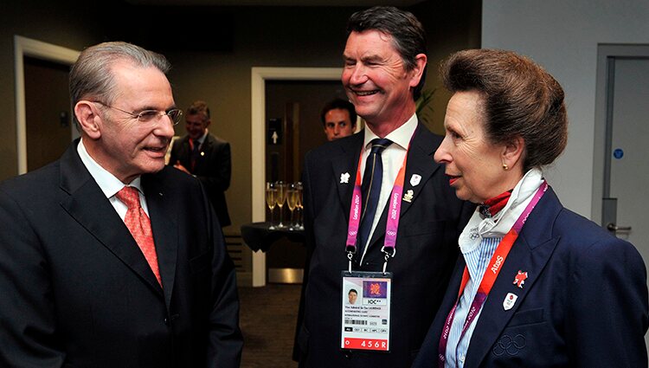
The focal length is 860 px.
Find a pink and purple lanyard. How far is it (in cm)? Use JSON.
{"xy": [390, 214], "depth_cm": 173.9}
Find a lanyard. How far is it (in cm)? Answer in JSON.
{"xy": [488, 275], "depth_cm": 148.3}
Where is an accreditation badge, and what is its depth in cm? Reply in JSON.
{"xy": [366, 311], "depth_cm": 173.3}
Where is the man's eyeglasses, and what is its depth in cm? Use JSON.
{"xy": [151, 114], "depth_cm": 160.7}
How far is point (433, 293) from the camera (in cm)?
173.1
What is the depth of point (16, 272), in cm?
150.3
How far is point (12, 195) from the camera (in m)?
1.55
